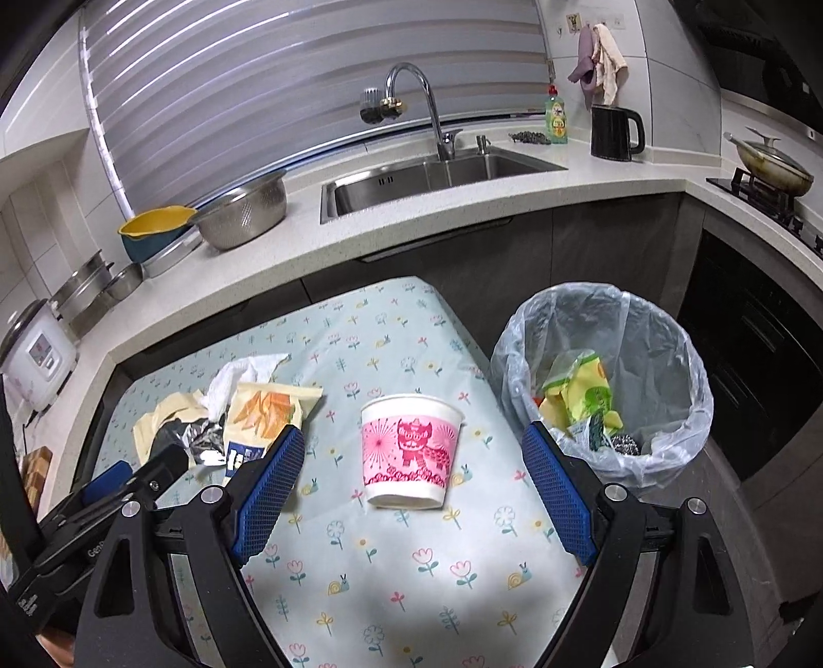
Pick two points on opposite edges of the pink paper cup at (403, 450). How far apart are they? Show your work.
Real span ≈ 7.2 cm
Opposite edges: (362, 450), (454, 452)
Span in pixels = √((454 − 362)² + (452 − 450)²) = 92 px
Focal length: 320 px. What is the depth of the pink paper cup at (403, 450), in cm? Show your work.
Depth = focal length × real span ÷ span in pixels = 320 × 7.2 ÷ 92 = 25.0 cm
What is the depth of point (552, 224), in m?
0.575
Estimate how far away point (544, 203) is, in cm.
52.6
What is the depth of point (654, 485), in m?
0.213
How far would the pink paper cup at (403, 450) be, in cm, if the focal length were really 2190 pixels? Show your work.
Depth = focal length × real span ÷ span in pixels = 2190 × 7.2 ÷ 92 = 171.4 cm
